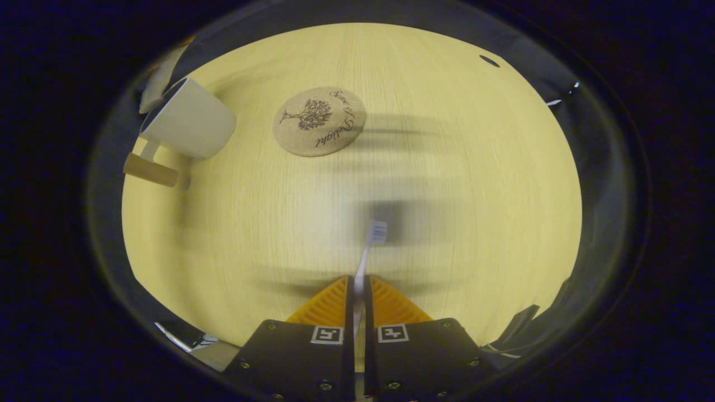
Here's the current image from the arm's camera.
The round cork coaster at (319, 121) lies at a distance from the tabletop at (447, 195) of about 142 millimeters.
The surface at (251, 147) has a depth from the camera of 152 millimeters.
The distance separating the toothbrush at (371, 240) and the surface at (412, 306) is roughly 70 millimeters.
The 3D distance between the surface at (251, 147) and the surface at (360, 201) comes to 129 millimeters.
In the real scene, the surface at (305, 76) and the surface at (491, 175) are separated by 258 millimeters, point to point.
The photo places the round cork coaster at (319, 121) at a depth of 149 millimeters.
